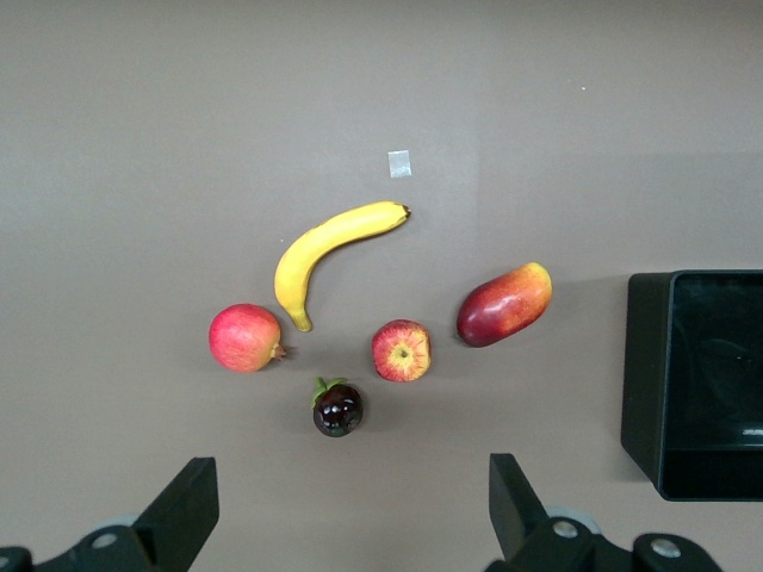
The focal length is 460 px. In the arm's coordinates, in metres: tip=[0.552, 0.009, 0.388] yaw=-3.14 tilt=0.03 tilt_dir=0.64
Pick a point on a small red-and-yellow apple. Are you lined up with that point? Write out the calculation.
Small red-and-yellow apple: at (402, 350)
Spot straight below the gripper: (385, 307)
Offset right in the picture ≈ 0.020 m
Offset up in the picture ≈ -0.038 m
Picture right, in the arm's axes = (cos(yaw), sin(yaw)) = (cos(-3.14), sin(-3.14)) = (-1.000, -0.002)
Picture up, in the arm's axes = (-sin(yaw), cos(yaw)) = (0.002, -1.000)
Move = offset right · picture right + offset up · picture up = 0.020 · (-1.000, -0.002) + (-0.038) · (0.002, -1.000) = (-0.020, 0.038) m
New position = tip + move = (0.552, 0.009) + (-0.020, 0.038) = (0.532, 0.047) m
Distance to move = √((-0.020)² + 0.038²) = 0.043 m
Lined up (within 0.02 m)? 0.043 ≥ 0.02, so no
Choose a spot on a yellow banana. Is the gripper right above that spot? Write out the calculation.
Yellow banana: at (328, 244)
Spot straight below the gripper: (385, 307)
Offset right in the picture ≈ -0.062 m
Offset up in the picture ≈ 0.077 m
Picture right, in the arm's axes = (cos(yaw), sin(yaw)) = (cos(-3.14), sin(-3.14)) = (-1.000, -0.002)
Picture up, in the arm's axes = (-sin(yaw), cos(yaw)) = (0.002, -1.000)
Move = offset right · picture right + offset up · picture up = -0.062 · (-1.000, -0.002) + 0.077 · (0.002, -1.000) = (0.062, -0.077) m
New position = tip + move = (0.552, 0.009) + (0.062, -0.077) = (0.614, -0.068) m
Distance to move = √(0.062² + (-0.077)²) = 0.099 m
Lined up (within 0.02 m)? 0.099 ≥ 0.02, so no
